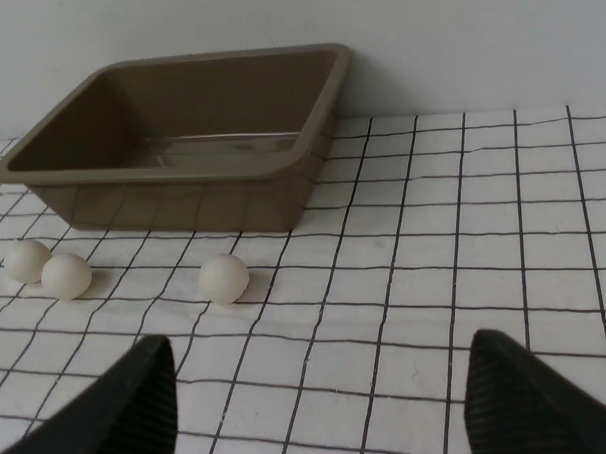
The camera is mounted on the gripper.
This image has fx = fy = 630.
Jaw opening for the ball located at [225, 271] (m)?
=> 0.039 meters.
